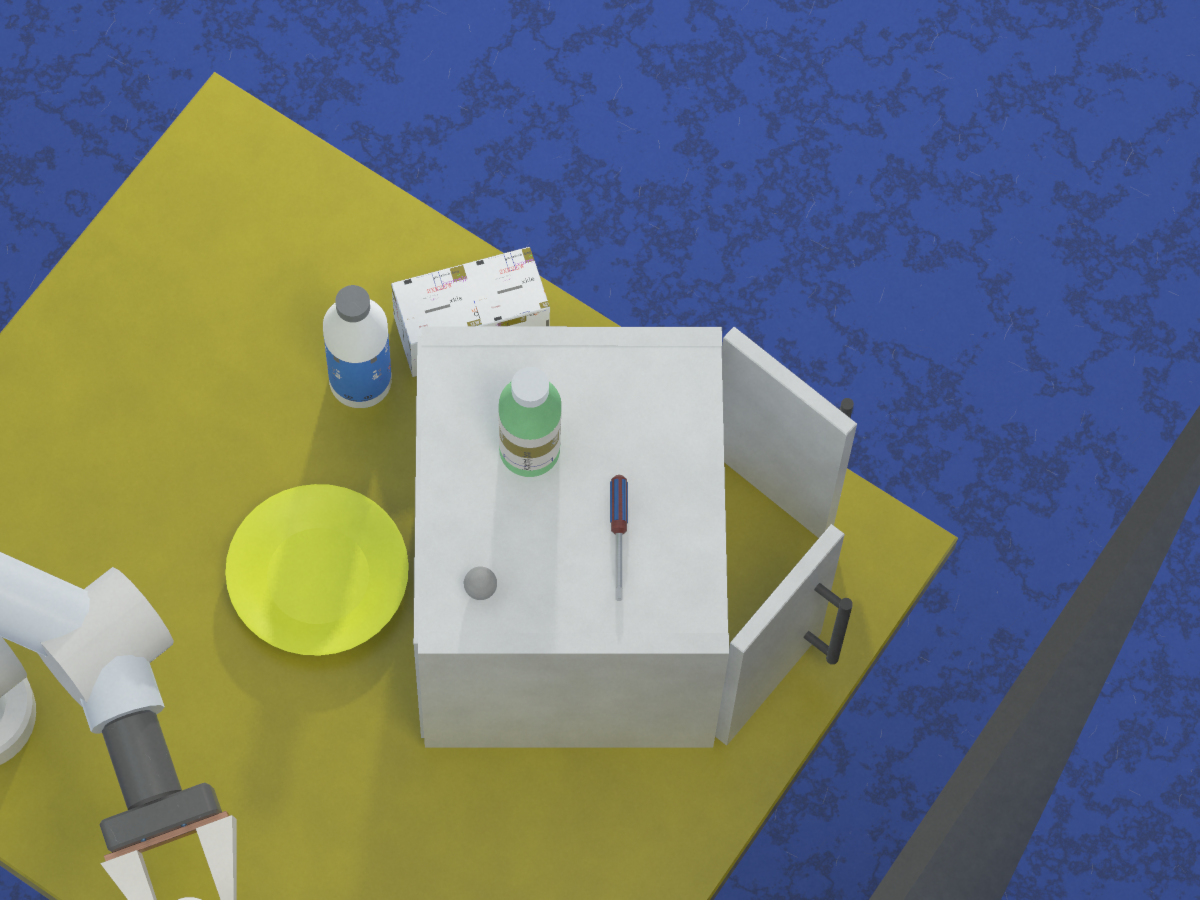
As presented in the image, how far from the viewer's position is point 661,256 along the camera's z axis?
14.188 ft

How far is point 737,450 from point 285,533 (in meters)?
0.412

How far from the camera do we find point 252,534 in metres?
3.193

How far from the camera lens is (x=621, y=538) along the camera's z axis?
2.937 m

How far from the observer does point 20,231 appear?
14.167 ft

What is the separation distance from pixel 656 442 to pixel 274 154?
0.583m

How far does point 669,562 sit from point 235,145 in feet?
2.270

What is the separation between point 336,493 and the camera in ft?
10.519

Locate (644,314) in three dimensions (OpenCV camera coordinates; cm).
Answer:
(5.3, -16.3, 429.5)

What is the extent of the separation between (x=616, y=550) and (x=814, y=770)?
3.958 feet

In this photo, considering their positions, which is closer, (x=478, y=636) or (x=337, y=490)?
(x=478, y=636)

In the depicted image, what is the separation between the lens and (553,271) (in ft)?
14.152

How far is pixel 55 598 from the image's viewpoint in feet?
9.353

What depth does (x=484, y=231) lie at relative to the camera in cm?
433.2

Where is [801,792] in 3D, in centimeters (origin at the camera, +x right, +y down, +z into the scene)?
(23.0, 39.0, 407.2)

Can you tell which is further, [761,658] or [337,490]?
[337,490]

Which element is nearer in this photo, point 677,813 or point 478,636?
point 478,636
